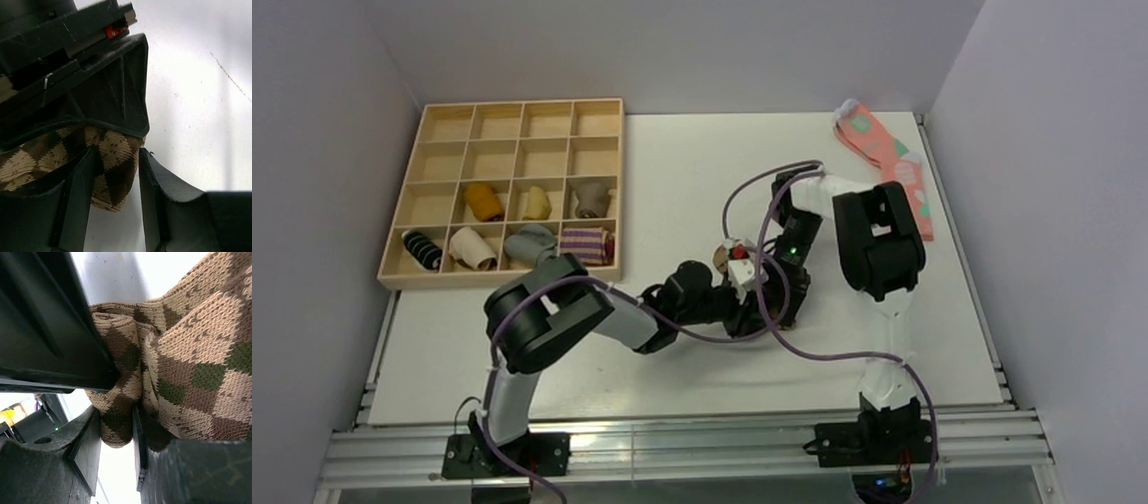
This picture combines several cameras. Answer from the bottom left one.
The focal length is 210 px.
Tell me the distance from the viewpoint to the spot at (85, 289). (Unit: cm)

Looks like 13.6 cm.

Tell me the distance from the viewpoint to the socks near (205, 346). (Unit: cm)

Looks like 7.0 cm.

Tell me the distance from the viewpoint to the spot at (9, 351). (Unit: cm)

Looks like 6.5 cm.

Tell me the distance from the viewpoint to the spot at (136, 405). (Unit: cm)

Looks like 12.4 cm.

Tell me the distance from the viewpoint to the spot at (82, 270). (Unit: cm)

Looks like 12.9 cm.

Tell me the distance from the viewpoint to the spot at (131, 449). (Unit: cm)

Looks like 20.9 cm.

